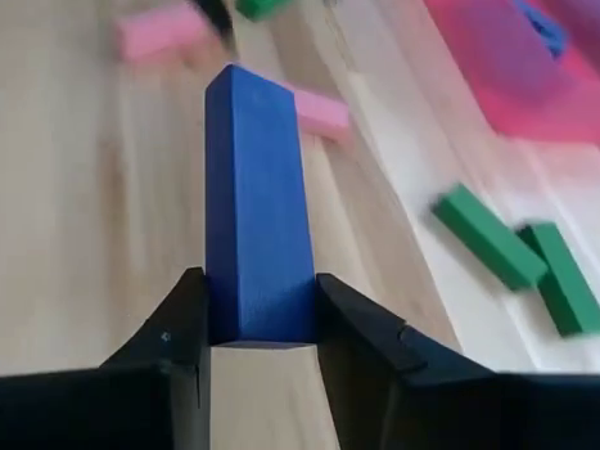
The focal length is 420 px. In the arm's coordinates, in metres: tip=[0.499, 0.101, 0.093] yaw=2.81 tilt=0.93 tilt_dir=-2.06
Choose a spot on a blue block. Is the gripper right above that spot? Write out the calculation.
Blue block: pixel (258, 192)
Spot straight below the gripper: (281, 289)
Offset right in the image ≈ -0.009 m
Offset up in the image ≈ 0.018 m
Image right, in the arm's axes = (cos(yaw), sin(yaw)) = (cos(2.81), sin(2.81)) = (-0.946, 0.326)
Image up, in the arm's axes = (-sin(yaw), cos(yaw)) = (-0.326, -0.946)
Move = offset right * image right + offset up * image up = -0.009 * (-0.946, 0.326) + 0.018 * (-0.326, -0.946) = (0.003, -0.020) m
Target = tip + move = (0.499, 0.101) + (0.003, -0.020) = (0.502, 0.081) m
Length of the move = sqrt(0.003^2 + (-0.020)^2) = 0.02022 m
Lined up (within 0.02 m)? 0.02022 >= 0.02, so no
